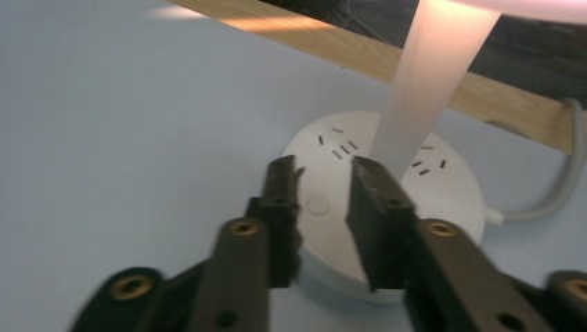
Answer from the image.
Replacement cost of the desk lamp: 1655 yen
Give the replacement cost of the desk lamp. The replacement cost of the desk lamp is 1655 yen.
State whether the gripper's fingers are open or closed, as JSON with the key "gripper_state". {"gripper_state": "open"}
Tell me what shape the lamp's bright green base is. The lamp's base is white rather than green, and it is round.
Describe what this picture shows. A dark two-fingered gripper reaches toward a white lamp with power sockets in its round base, standing on a pale surface with a wooden edge.
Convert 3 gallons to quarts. 12 quarts
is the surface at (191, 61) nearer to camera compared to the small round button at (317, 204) No.
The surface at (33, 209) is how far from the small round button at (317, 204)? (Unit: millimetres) 171
